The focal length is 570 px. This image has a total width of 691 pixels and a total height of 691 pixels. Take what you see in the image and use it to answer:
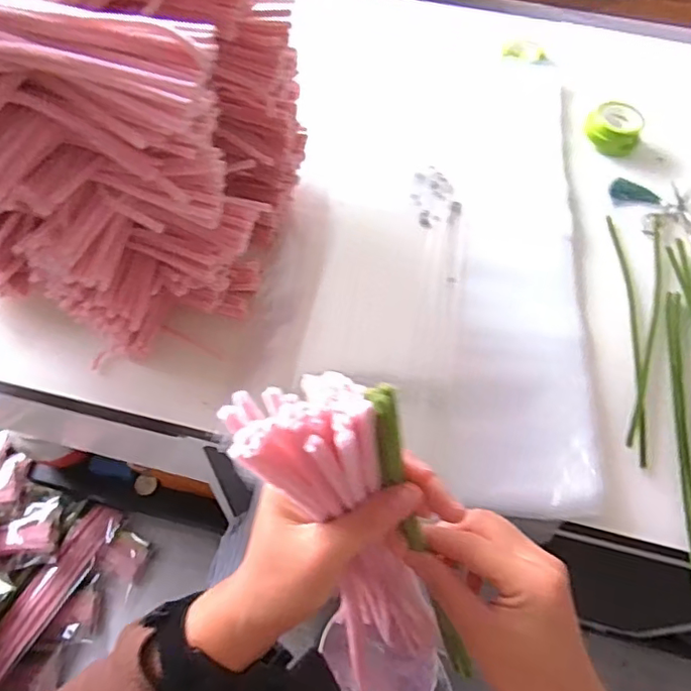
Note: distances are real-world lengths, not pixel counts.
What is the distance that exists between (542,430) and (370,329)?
7.21 inches

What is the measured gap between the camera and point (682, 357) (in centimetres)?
56.6

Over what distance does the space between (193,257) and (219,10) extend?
0.19 m

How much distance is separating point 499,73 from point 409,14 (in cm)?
15.9

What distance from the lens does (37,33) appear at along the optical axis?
0.35m

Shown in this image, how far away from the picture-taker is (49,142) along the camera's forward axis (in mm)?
398

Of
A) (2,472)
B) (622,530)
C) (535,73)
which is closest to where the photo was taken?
(622,530)

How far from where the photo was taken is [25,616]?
2.812 ft

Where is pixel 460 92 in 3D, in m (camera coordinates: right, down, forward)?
(0.157, -0.345, 0.785)

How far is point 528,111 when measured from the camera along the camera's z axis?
77.2 centimetres

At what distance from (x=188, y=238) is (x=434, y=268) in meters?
0.26

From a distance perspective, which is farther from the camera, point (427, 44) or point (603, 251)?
point (427, 44)

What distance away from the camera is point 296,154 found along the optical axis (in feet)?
1.92

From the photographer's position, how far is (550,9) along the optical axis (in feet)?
6.62

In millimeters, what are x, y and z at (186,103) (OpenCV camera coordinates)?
(-97, -148, 347)

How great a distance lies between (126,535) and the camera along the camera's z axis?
3.120ft

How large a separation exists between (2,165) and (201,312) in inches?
8.35

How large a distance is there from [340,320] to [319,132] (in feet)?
0.89

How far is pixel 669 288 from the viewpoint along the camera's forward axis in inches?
24.22

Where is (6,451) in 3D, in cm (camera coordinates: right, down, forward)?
(-55.8, 17.5, 92.6)

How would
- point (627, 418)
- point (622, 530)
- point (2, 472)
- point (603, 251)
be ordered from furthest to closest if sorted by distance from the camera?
point (2, 472), point (603, 251), point (627, 418), point (622, 530)

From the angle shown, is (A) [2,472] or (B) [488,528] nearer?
(B) [488,528]

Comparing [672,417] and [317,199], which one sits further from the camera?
[317,199]
